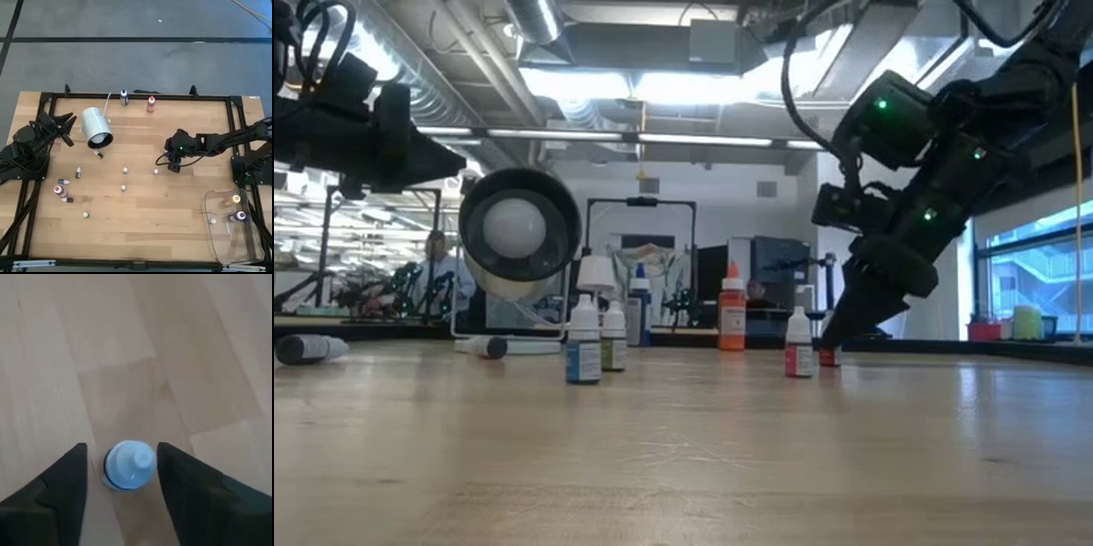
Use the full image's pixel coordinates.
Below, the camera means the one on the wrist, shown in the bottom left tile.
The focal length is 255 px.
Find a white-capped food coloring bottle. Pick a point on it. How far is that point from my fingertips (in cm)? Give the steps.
Where the fingertips would meet: at (125, 457), depth ≈ 10.9 cm
White-capped food coloring bottle: at (128, 465), depth ≈ 8.9 cm
Ahead = object depth - fingertip depth = 8.9 - 10.9 = -2.0 cm
Right of the fingertips ≈ -0.1 cm
Down from the fingertips ≈ 0.0 cm
Distance = √(ahead² + right² + down²) = √((-2.0)² + (-0.1)² + 0.0²) = 2.0 cm
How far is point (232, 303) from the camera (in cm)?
16.1
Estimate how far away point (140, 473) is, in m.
0.088
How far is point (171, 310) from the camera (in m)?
0.155
